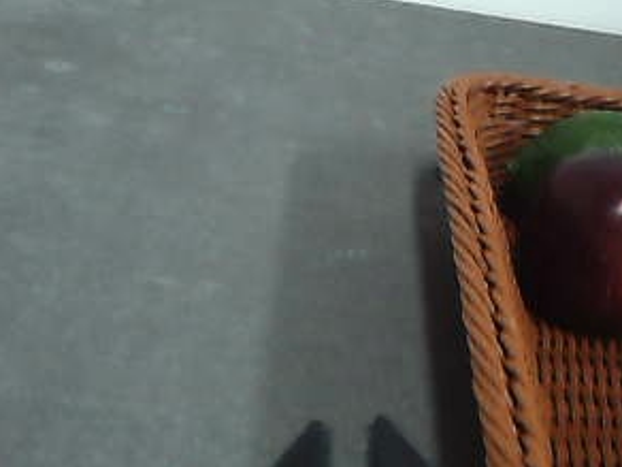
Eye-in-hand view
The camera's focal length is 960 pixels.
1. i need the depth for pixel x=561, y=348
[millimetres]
The camera is 346 mm from pixel x=561, y=348.
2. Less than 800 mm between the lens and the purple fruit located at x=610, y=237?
Yes.
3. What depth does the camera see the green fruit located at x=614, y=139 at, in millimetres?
385 mm or so.
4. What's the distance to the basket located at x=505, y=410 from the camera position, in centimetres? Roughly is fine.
Its depth is about 24 cm.
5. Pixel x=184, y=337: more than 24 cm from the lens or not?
Yes.
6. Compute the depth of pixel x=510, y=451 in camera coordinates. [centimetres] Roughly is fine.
Approximately 23 cm.
